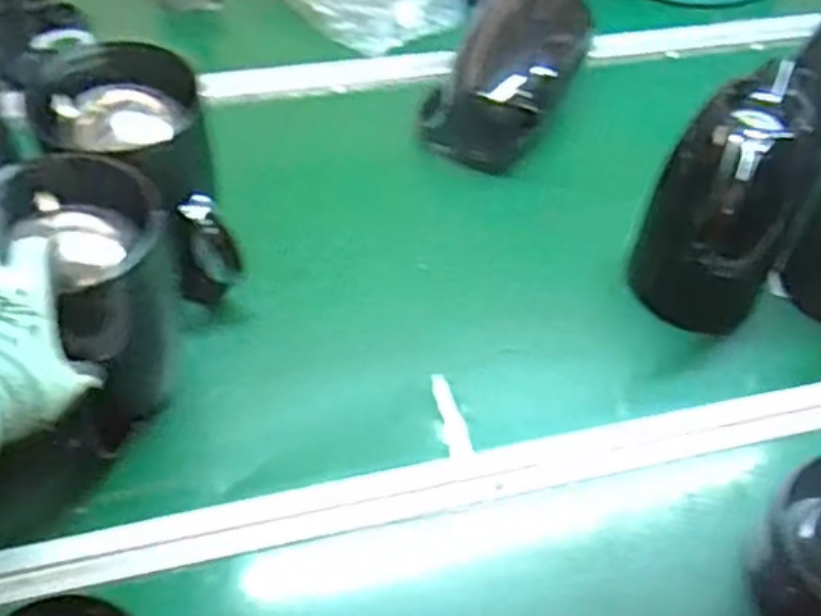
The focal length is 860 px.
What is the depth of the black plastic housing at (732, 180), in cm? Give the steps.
Opposite edges: (788, 59), (675, 327)
Real size ~ 25.4 cm
Size in the image = sqrt((788 - 675)**2 + (327 - 59)**2) = 291 px
Depth = focal length * real size / size in the image = 860 * 25.4 / 291 = 75.1 cm
